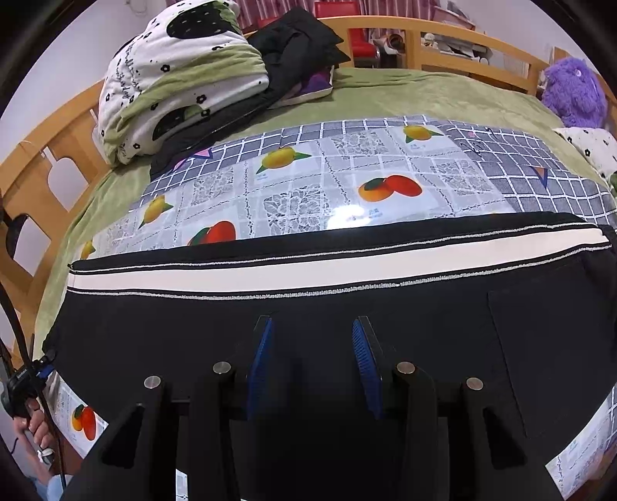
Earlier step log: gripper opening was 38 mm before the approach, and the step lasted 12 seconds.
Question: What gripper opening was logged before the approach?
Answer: The logged gripper opening was 38 mm.

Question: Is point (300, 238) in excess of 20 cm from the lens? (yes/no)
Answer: yes

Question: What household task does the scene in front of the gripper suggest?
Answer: Folding or laying out clothing

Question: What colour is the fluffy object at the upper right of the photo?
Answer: Purple

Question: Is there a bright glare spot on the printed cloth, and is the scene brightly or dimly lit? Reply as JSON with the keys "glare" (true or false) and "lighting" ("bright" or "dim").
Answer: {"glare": true, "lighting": "bright"}

